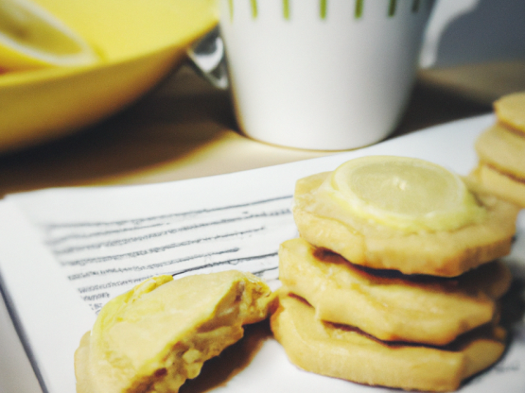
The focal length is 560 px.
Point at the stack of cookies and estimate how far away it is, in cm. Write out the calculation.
Position in the image: (393, 275)
Edges: (274, 335), (516, 213)
Apparent size = √((516 − 274)² + (335 − 213)²) = 271 px
Actual size ≈ 7.2 cm
Distance from the camera = focal length × actual size / apparent size = 560 × 7.2 / 271 = 14.9 cm
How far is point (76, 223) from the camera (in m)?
0.213
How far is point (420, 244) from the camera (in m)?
0.140
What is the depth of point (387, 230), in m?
0.144
